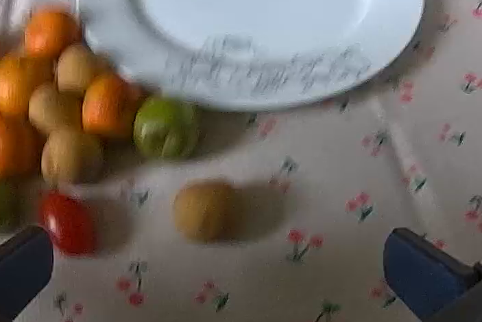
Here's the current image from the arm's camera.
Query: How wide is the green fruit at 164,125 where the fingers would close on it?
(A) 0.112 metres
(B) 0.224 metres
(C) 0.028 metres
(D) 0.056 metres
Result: C
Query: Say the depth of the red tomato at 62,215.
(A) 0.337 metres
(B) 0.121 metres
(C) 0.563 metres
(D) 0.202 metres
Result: D
